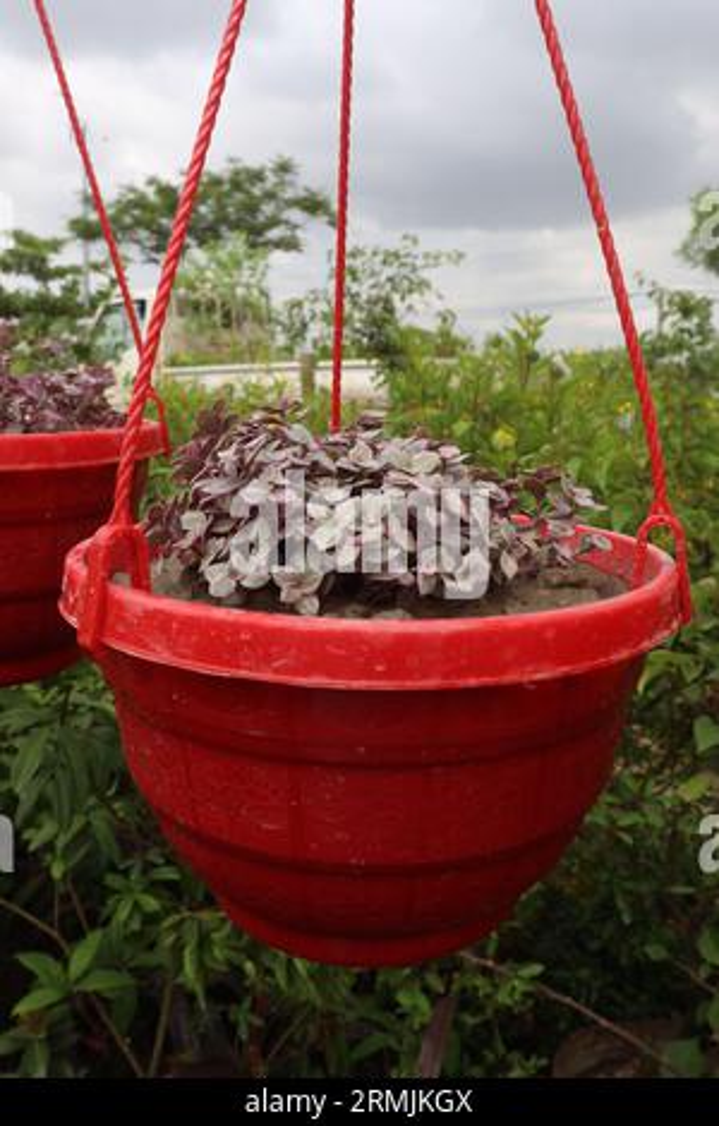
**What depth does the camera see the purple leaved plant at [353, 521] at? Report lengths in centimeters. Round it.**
71 centimeters, roughly.

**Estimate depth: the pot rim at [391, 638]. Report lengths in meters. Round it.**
0.63 meters.

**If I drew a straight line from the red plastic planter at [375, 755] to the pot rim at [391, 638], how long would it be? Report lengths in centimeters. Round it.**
About 6 centimeters, straight-line.

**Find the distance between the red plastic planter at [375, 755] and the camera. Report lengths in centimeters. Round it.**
Looks like 66 centimeters.

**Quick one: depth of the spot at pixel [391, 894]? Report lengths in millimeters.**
Roughly 702 millimeters from the viewpoint.

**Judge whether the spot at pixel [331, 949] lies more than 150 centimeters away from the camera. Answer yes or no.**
no

